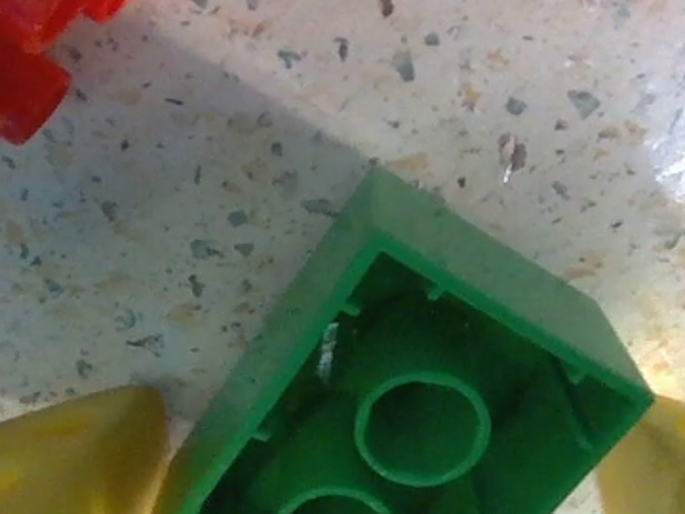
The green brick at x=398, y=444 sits 0.08 m from the camera.
